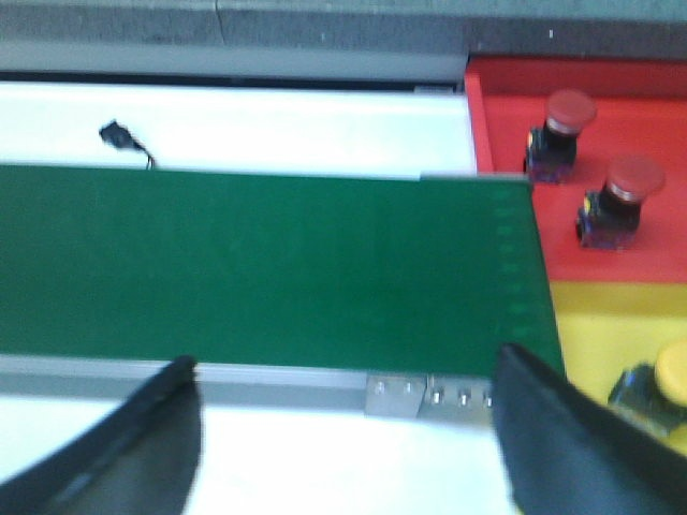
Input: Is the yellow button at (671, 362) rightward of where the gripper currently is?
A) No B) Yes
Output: B
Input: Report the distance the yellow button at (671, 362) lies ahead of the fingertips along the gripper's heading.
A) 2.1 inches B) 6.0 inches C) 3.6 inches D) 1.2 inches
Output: B
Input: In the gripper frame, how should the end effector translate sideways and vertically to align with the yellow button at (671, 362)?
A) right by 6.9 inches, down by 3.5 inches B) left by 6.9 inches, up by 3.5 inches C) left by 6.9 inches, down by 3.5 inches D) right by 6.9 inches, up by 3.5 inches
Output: A
